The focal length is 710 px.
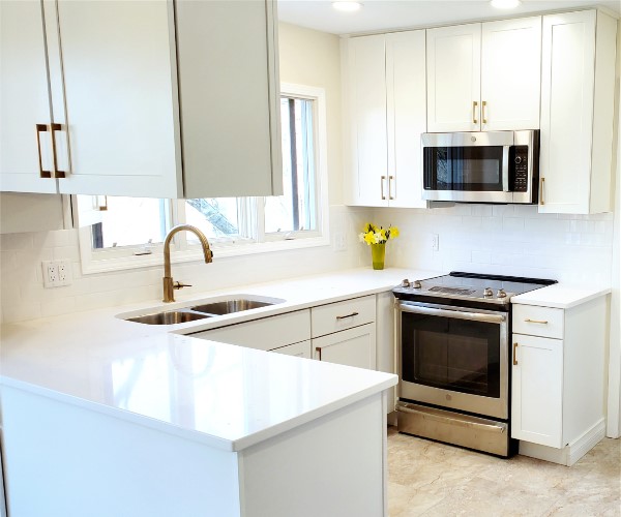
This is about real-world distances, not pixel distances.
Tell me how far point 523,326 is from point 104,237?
215 cm

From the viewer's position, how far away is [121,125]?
1.92 metres

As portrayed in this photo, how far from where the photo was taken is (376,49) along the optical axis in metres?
4.36

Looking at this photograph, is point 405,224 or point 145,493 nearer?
point 145,493

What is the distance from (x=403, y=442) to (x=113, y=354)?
2133 millimetres

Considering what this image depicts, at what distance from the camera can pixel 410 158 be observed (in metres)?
4.32

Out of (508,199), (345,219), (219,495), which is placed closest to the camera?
(219,495)

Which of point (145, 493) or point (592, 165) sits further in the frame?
point (592, 165)

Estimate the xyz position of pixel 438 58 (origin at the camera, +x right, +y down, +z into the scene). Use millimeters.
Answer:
(740, -1160, 4125)

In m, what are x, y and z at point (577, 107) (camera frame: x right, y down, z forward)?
(1.38, -0.79, 3.69)

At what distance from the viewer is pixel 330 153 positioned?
457cm

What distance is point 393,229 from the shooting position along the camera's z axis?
462 centimetres

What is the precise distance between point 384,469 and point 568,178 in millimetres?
2233

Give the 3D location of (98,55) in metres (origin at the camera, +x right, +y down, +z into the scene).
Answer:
(-0.59, -0.56, 1.97)

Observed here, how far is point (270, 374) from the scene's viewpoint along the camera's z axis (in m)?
2.12

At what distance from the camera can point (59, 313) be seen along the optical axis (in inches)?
127

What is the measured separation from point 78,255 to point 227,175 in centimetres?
168

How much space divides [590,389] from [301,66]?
2.48 m

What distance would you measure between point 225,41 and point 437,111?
2.53m

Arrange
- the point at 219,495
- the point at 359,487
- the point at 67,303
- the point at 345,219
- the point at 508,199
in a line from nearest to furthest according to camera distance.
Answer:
the point at 219,495
the point at 359,487
the point at 67,303
the point at 508,199
the point at 345,219

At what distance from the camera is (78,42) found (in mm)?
2041

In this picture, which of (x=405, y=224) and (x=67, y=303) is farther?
(x=405, y=224)

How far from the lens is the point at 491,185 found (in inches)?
155
